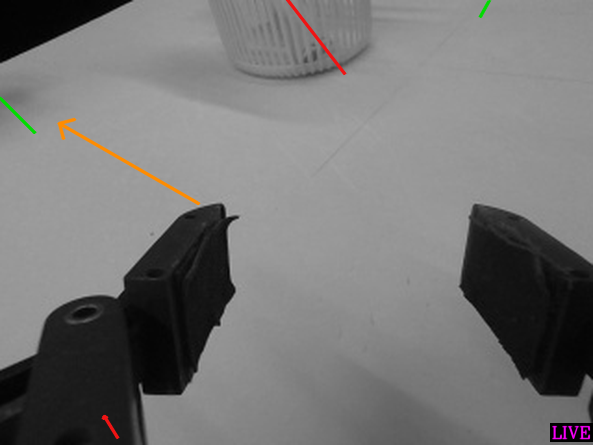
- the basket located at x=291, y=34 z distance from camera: 28cm
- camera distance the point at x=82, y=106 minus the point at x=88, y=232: 13cm
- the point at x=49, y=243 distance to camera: 23cm
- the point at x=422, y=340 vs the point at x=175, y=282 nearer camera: the point at x=175, y=282
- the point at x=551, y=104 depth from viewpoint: 22cm
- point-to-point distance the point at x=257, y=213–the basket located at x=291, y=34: 15cm
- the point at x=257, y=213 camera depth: 21cm
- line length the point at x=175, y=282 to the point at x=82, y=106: 35cm
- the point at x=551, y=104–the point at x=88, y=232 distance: 27cm
